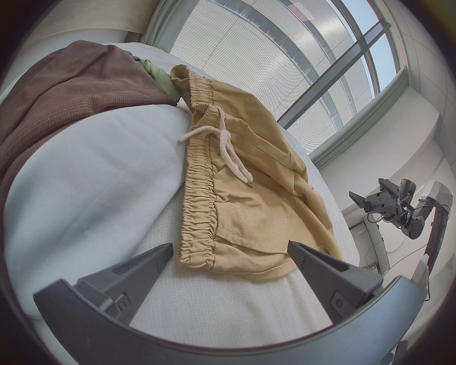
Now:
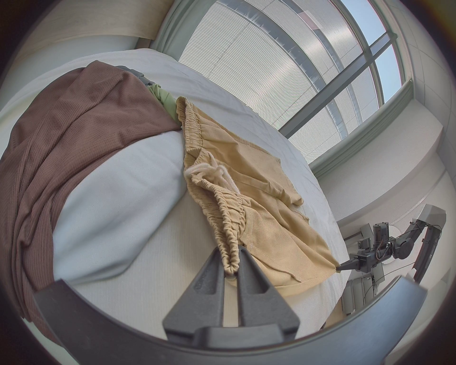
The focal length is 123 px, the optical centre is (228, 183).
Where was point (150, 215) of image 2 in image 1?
[131, 217]
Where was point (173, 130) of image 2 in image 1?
[165, 103]
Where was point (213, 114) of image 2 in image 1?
hidden
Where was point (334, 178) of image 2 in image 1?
[331, 170]
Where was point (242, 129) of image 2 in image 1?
hidden
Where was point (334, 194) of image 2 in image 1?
[334, 185]
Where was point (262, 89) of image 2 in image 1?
[256, 83]
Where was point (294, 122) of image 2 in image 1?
[289, 115]
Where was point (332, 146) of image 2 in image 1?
[328, 137]
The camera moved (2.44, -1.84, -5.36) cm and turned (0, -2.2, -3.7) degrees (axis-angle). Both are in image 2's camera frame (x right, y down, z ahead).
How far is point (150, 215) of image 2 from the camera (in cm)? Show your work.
In image 1: (131, 217)
Lens distortion: too large to triangulate
Estimated depth ≈ 12.5 cm
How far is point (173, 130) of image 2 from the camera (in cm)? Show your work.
In image 1: (165, 103)
Lens distortion: too large to triangulate
Estimated depth ≈ 19.4 cm
